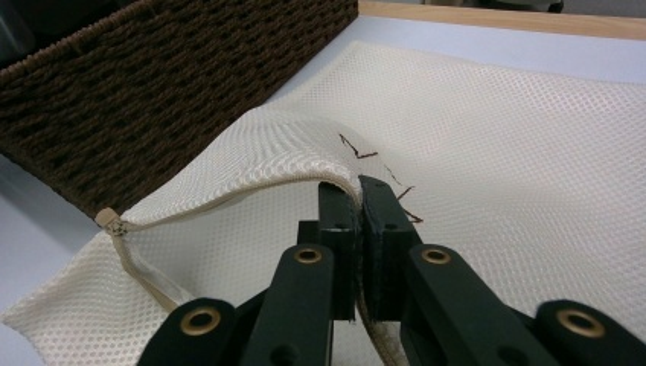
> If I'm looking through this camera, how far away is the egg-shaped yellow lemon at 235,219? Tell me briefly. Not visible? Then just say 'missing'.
missing
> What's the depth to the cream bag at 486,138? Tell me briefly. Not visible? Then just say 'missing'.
I'd estimate 24.0 cm.
